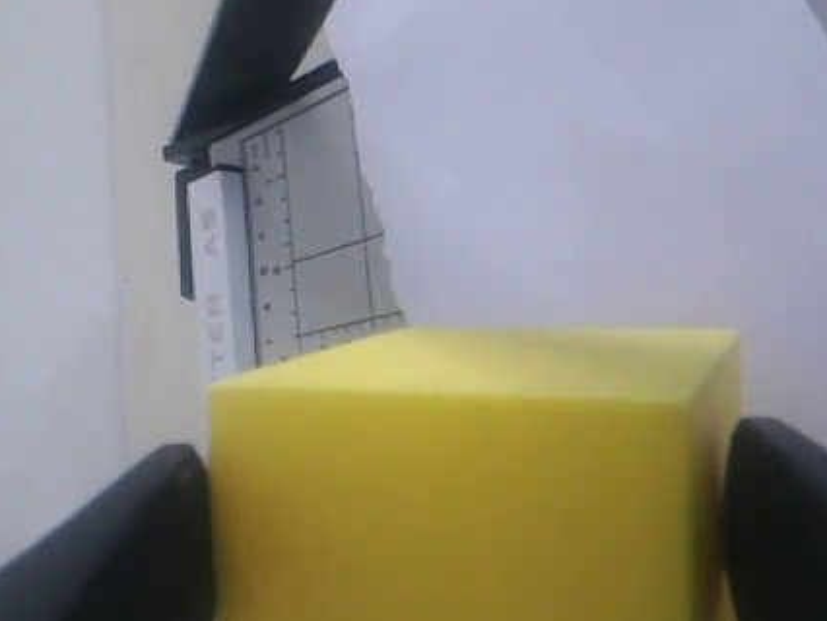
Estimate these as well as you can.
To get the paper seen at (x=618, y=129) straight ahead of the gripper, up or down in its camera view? Up
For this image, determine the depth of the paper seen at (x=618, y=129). 0.184 metres
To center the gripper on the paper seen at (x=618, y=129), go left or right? Right
